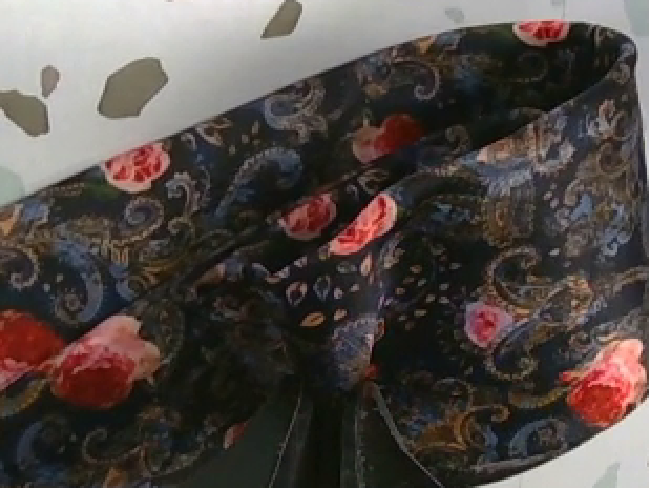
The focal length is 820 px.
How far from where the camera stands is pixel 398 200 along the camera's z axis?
0.118 m

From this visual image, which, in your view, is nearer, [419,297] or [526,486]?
[419,297]

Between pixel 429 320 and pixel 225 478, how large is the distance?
0.048 meters

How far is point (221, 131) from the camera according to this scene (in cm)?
15.4

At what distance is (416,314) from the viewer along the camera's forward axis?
132mm

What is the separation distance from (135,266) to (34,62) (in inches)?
1.51

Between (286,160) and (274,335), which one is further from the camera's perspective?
(286,160)

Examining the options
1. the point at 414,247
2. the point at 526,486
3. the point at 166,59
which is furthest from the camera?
the point at 526,486

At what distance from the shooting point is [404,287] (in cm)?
12.9

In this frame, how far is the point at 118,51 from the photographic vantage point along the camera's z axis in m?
0.147

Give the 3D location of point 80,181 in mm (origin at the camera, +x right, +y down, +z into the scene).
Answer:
(-42, -11, 145)

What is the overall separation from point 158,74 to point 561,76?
0.247 feet

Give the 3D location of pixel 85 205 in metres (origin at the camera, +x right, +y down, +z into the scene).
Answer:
(-0.041, -0.007, 0.145)

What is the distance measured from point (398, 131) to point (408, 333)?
0.160 feet

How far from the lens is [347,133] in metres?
0.163

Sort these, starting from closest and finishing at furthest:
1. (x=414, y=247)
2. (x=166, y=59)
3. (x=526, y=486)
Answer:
(x=414, y=247), (x=166, y=59), (x=526, y=486)

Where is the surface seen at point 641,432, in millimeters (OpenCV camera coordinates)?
(96, 57, 239)

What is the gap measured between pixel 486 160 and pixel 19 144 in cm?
7.9

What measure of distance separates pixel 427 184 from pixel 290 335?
0.099ft

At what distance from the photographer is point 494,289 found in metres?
0.131

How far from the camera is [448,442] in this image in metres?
0.142

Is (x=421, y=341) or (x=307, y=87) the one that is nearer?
(x=421, y=341)

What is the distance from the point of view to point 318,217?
0.486ft
